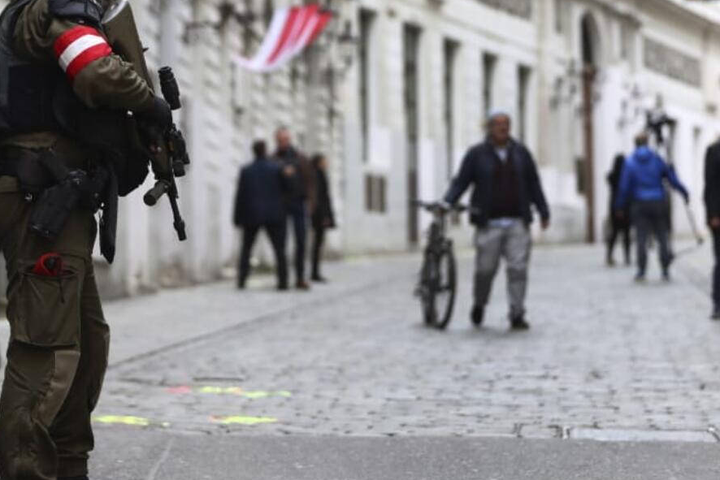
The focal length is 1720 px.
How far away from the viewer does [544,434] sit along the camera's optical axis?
7.71 metres

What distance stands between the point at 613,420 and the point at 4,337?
4.39m

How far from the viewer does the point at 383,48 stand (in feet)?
123

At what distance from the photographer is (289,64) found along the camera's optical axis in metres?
31.6

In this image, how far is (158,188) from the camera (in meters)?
5.25

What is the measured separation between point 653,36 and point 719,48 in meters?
7.37

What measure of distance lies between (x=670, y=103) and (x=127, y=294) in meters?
41.9

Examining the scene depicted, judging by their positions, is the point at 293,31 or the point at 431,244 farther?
the point at 293,31

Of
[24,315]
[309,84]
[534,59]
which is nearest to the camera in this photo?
[24,315]

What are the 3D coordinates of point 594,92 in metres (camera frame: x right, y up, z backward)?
(6.88, 4.34, -50.54)

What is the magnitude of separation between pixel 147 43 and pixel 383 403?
1125 cm

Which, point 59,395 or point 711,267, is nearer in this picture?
point 59,395

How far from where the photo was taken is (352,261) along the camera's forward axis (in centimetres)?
3226

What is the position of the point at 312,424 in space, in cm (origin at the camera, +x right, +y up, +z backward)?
(-23, -87, -815)

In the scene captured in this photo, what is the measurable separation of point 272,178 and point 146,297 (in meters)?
2.24

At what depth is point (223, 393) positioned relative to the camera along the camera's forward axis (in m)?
9.53

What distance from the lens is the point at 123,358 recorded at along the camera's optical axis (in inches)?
449

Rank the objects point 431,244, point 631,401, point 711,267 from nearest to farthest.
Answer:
point 631,401 < point 431,244 < point 711,267

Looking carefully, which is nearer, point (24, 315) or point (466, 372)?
point (24, 315)

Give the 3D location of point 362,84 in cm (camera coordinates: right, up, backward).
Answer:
(4, 336, -3726)

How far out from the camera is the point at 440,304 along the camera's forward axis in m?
14.0

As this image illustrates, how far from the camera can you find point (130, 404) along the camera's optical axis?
8.98 m

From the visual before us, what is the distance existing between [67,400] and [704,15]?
56304 mm
